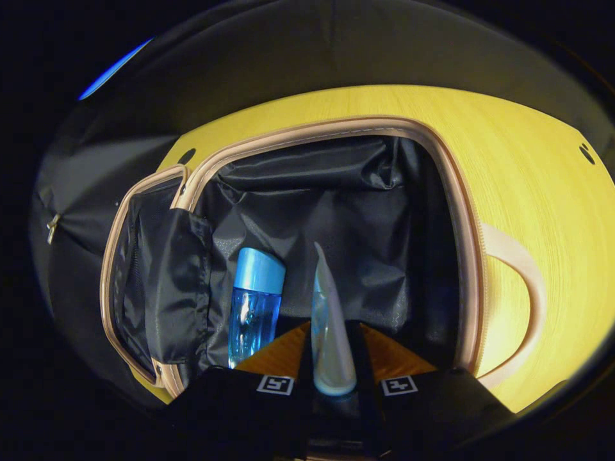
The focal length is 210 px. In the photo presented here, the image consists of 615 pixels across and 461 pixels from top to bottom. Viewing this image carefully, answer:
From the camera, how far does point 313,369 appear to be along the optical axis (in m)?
0.08

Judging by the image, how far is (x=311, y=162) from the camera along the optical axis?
18.3 centimetres

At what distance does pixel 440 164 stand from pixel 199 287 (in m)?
0.25

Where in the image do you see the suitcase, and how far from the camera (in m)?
[465, 256], 0.083 m

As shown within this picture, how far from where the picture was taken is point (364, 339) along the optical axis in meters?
0.10

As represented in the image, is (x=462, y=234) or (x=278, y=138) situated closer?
(x=462, y=234)

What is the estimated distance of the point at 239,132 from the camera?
13.43 inches

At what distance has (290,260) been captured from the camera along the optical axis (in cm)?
19.6

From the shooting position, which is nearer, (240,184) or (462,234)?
(462,234)

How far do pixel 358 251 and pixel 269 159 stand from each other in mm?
134

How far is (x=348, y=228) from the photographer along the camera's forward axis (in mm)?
188

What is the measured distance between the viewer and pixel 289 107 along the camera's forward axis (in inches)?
13.01

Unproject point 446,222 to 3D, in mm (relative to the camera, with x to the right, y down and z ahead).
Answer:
(86, -6, 107)

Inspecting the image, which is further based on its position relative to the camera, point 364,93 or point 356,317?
point 364,93

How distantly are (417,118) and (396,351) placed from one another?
31.0cm

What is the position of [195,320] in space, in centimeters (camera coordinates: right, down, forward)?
(-12.4, 10.7, 17.7)

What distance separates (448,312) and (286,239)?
0.533 ft

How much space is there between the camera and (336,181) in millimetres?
189

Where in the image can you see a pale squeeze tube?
(325, 288)
